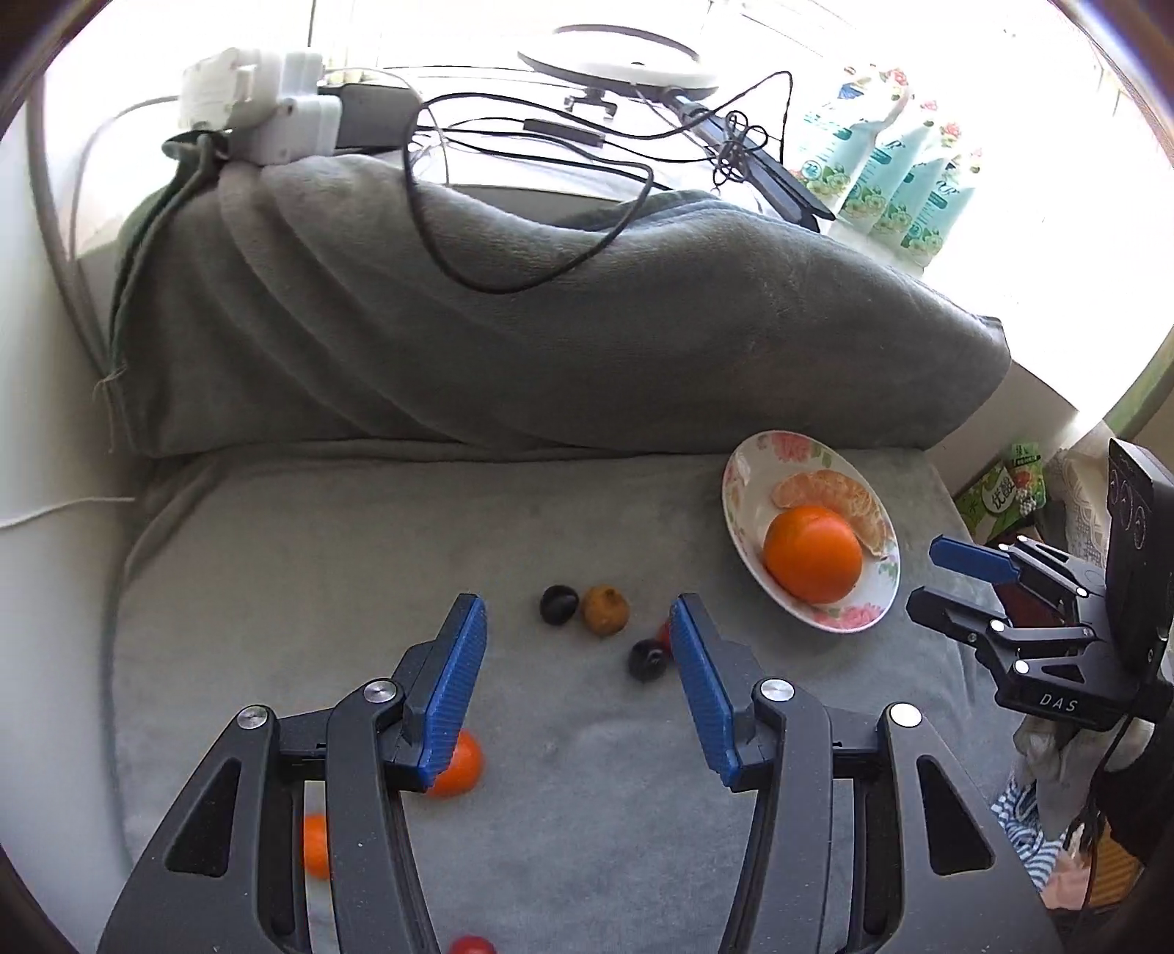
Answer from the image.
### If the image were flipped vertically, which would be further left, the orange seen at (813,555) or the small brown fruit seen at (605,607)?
The small brown fruit.

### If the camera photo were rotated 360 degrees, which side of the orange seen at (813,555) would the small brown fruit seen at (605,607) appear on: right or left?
Left.

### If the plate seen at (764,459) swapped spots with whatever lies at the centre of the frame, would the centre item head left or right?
Right.

